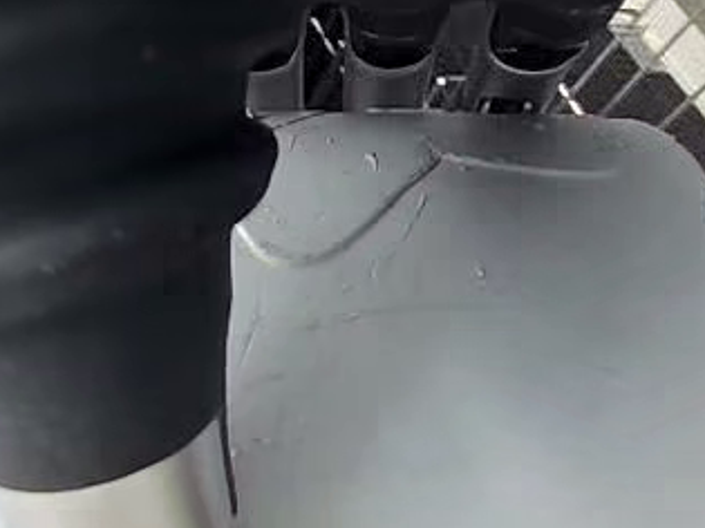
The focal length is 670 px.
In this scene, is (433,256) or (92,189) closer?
(92,189)

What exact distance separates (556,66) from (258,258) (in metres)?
0.055

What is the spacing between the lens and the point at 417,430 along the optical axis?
0.096 metres

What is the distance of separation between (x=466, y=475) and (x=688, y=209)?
0.170 ft

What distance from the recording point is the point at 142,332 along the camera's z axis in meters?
0.059

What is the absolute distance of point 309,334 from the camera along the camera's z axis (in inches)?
3.67

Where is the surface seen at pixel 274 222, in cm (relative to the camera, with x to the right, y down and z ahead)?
(-1.1, -0.6, 9.4)

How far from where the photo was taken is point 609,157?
4.49 inches

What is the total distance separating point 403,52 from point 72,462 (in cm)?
7.1

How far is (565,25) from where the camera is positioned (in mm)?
107

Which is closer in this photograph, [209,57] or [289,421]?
[209,57]

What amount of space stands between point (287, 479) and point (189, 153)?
0.053 meters

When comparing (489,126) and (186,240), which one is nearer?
(186,240)

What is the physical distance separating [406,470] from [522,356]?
23 millimetres

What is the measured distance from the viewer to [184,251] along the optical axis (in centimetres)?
5.8

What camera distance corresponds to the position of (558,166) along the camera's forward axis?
0.362 ft

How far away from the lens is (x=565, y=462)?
10.1 cm

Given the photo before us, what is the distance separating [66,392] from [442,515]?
0.197 ft

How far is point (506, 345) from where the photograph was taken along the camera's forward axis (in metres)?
0.100

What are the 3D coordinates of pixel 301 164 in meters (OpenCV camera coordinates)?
(-0.007, -0.014, 0.098)

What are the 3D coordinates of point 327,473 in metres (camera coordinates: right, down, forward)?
(-0.003, 0.029, 0.093)
